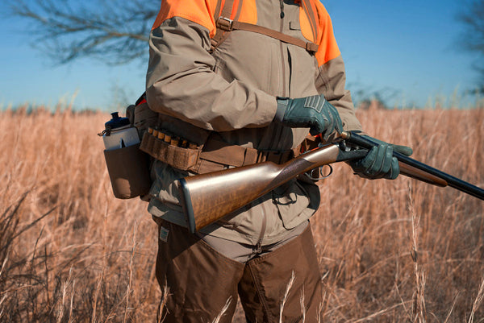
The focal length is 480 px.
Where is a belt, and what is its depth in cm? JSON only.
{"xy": [206, 154], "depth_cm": 127.4}
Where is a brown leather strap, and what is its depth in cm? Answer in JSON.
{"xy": [264, 31], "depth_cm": 128.0}
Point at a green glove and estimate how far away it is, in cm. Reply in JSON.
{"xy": [309, 114], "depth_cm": 120.0}
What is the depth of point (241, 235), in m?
1.280
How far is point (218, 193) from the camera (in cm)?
117.6
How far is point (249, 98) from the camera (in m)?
1.200
